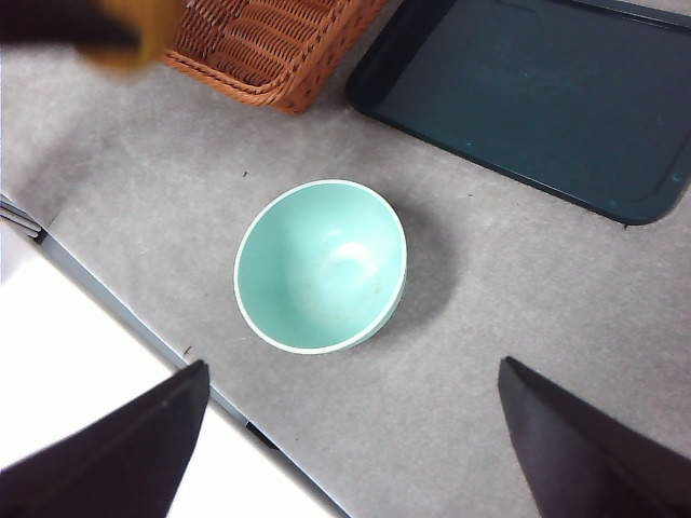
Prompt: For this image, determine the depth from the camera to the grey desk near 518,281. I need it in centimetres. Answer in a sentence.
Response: From the lens, the grey desk near 518,281 is about 32.9 cm away.

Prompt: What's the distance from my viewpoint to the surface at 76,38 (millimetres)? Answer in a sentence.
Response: Along the camera's viewing axis, the surface at 76,38 is 186 mm out.

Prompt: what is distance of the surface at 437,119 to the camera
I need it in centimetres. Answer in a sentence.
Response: The camera is separated from the surface at 437,119 by 38.9 cm.

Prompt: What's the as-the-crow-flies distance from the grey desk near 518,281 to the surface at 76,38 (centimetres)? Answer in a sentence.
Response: The straight-line distance between the grey desk near 518,281 and the surface at 76,38 is 27.8 cm.

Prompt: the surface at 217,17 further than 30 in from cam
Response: Nope.

